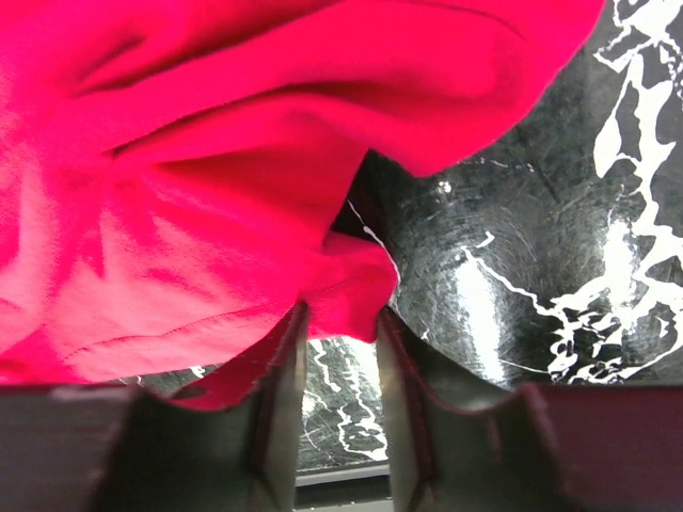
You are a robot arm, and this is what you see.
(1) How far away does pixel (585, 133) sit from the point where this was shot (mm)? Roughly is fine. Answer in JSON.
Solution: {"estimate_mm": 108}
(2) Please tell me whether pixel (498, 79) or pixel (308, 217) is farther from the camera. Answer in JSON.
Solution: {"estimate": "pixel (308, 217)"}
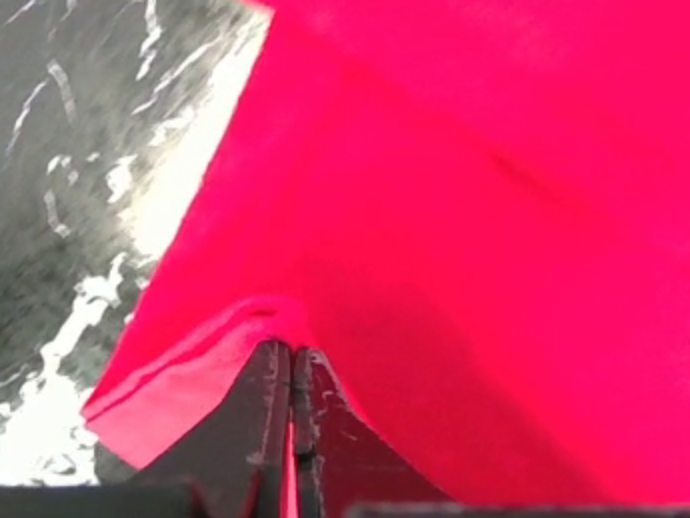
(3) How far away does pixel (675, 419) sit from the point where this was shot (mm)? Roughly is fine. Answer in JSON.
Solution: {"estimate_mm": 198}
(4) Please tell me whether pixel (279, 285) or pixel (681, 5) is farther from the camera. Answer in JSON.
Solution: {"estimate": "pixel (279, 285)"}
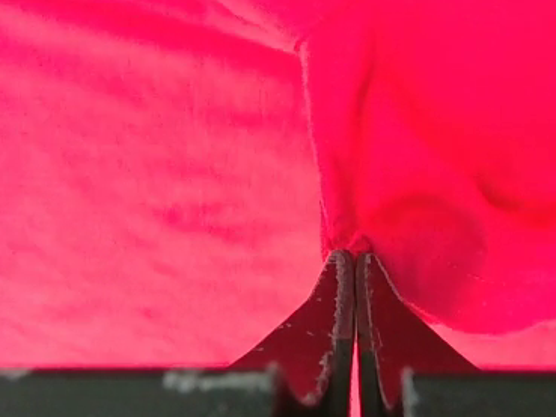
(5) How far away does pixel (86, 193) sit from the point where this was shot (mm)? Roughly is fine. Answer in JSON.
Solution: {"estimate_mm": 224}
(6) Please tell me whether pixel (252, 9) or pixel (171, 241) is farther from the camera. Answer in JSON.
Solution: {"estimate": "pixel (171, 241)"}
